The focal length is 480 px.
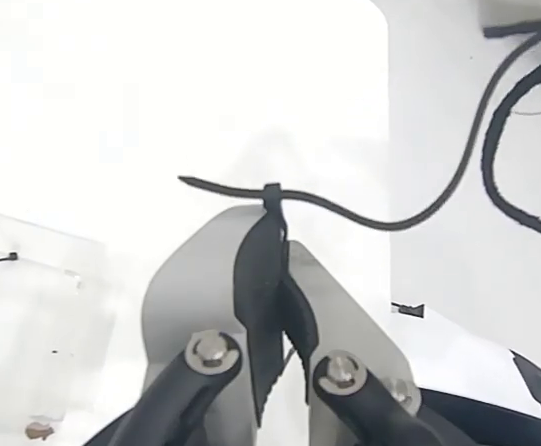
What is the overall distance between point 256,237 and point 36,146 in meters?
0.244

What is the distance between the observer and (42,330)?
0.261 m

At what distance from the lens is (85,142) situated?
0.323 metres

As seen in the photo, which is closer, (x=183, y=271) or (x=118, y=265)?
(x=183, y=271)

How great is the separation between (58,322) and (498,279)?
1.669 m

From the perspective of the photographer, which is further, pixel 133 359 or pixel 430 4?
pixel 430 4

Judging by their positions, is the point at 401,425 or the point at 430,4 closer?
the point at 401,425

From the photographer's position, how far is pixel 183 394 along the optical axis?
82 millimetres

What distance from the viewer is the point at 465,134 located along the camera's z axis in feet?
6.269

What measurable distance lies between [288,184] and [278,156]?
0.090ft

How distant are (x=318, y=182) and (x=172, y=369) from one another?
13.94 inches

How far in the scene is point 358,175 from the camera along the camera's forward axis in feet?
1.516

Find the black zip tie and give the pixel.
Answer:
(274, 198)

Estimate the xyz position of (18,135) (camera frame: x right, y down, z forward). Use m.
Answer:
(-0.158, -0.055, 0.300)

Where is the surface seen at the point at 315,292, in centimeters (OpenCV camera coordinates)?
(1.0, 1.6, 10.8)

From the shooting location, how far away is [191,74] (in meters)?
0.403

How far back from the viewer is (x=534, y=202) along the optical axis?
1980mm

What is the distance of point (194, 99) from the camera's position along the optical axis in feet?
1.289
